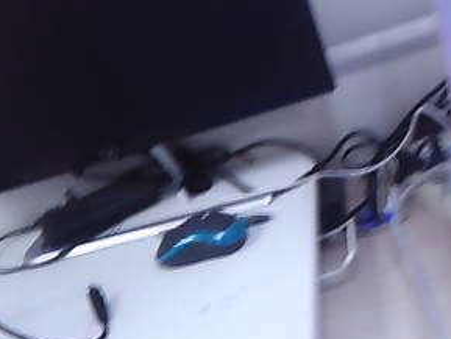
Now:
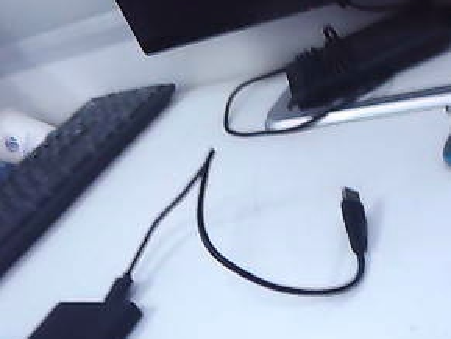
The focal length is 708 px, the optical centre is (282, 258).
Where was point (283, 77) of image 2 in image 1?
[35, 229]
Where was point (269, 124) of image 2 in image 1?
[27, 261]
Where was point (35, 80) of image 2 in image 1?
out of view
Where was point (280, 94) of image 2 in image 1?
[33, 241]
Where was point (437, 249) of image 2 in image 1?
[154, 312]
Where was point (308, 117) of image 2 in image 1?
[58, 251]
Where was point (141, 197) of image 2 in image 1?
out of view
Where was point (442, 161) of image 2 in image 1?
[155, 263]
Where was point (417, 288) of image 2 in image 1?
[141, 334]
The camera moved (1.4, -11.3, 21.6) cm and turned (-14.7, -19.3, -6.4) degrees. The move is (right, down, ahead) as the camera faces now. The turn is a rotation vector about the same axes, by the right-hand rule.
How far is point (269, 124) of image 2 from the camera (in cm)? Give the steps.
In image 1: (27, 261)
Lens distortion: small
Without the rotation = (27, 261) rotated by (14.7, 19.3, 6.4) degrees = (283, 65)
Shift in y = 65 - 124 = -59 px
Pixels from centre = 65 - 258 = -193 px
Depth = (focal length × move down - pixels from centre × move ahead) / shift = (708 × (-11.3) - (-193) × 21.6) / (-59) = (-8000.4 - (-4168.8)) / (-59) = -3831.6 / (-59) = 64.9 cm
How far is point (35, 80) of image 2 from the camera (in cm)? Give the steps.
In image 1: out of view, so can't triangulate
Depth ≈ 92.9 cm
